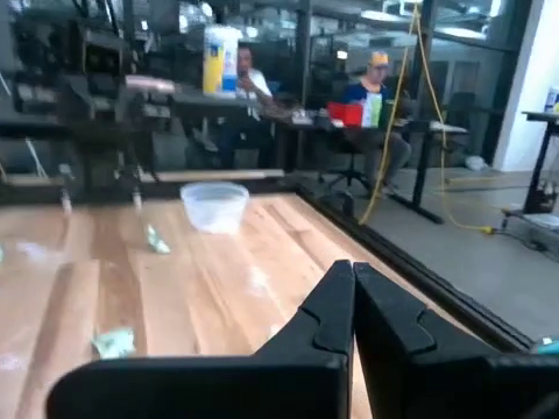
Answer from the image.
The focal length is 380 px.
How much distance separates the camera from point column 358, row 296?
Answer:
Approx. 83 millimeters
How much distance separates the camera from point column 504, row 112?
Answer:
Approx. 4265 millimeters
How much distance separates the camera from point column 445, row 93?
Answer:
Approx. 4117 millimeters
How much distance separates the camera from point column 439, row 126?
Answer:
Approx. 3005 millimeters
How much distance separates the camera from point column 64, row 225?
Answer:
Approx. 604 millimeters
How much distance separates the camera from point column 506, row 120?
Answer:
Approx. 4274 millimeters
